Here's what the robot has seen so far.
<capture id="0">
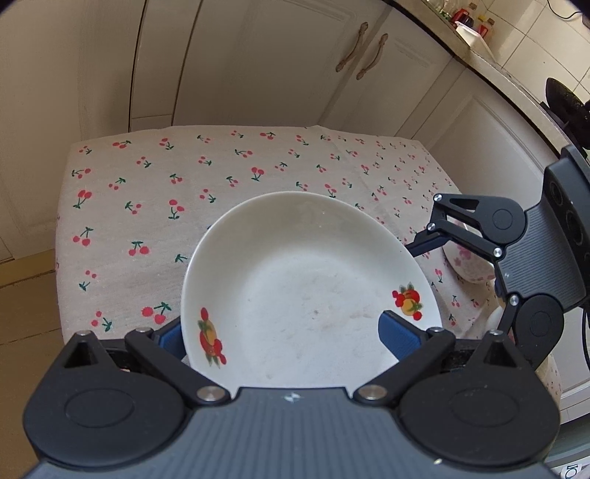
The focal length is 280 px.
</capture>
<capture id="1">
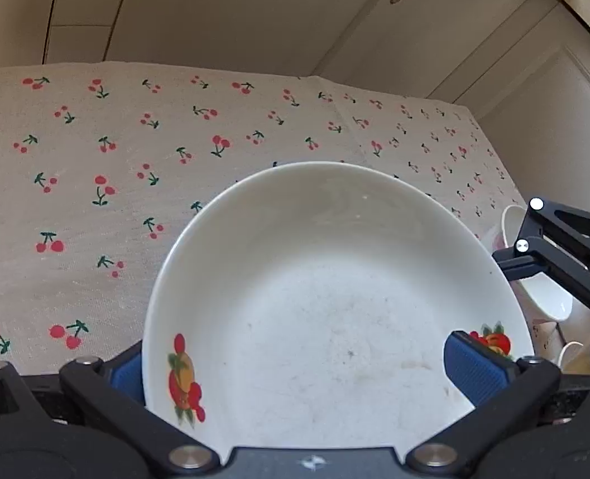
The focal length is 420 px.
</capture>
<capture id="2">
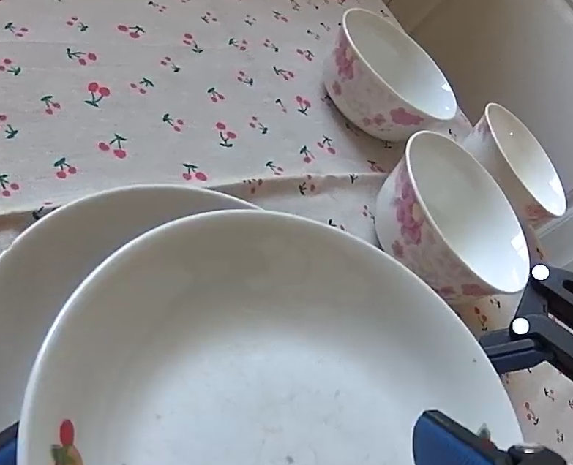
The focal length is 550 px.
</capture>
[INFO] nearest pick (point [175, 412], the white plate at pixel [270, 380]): point [175, 412]
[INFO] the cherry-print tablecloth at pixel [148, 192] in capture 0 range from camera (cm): 18.4
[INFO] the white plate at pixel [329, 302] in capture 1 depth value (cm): 18.6
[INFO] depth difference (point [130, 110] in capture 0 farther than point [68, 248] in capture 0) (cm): 24.5
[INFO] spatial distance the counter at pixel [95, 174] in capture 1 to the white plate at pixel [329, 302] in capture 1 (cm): 14.0
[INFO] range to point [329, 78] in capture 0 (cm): 54.4
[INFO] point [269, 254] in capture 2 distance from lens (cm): 18.6
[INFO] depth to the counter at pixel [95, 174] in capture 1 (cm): 20.5
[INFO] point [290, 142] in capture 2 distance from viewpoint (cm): 33.8
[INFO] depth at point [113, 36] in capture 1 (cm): 46.0
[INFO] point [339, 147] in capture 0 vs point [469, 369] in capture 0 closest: point [469, 369] in capture 0
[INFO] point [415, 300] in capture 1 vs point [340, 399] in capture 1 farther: point [415, 300] in capture 1
